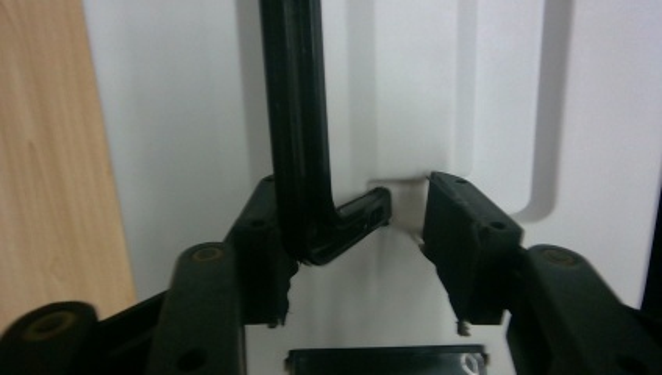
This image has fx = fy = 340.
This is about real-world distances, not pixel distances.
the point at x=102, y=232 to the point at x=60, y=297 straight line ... 7.3cm
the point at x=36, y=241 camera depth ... 26.7cm
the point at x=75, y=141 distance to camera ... 25.0cm
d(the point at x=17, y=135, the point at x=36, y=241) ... 8.4cm
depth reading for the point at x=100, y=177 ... 25.5cm
